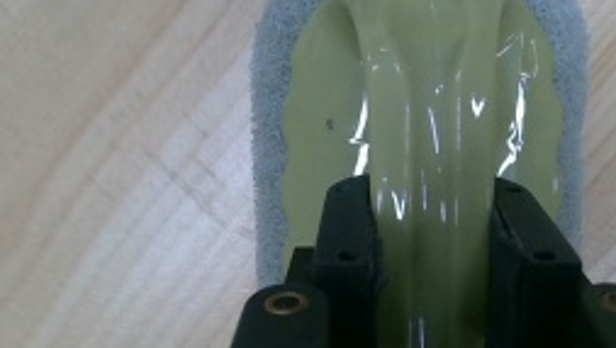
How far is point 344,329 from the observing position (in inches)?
3.03

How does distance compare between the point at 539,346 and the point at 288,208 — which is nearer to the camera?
the point at 539,346

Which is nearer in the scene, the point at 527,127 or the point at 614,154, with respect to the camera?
the point at 527,127

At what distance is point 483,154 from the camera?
0.09m

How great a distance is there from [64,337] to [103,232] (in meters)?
0.04

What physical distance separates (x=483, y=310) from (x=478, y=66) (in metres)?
0.04

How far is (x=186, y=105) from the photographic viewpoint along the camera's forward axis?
0.17m

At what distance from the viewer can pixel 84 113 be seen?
0.17m

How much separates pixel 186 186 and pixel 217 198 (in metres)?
0.01

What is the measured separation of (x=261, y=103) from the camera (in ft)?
0.42

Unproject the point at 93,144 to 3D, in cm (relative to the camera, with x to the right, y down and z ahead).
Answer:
(-6.5, -0.9, 17.1)

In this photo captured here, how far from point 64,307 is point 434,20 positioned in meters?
0.15

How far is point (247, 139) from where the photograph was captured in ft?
0.53

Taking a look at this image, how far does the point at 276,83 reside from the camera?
12.3 cm

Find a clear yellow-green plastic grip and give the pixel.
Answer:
(427, 45)

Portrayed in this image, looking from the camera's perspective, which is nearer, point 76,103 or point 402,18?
point 402,18

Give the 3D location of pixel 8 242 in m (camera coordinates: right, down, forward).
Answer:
(-0.094, 0.022, 0.178)

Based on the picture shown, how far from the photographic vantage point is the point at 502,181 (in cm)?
9.5
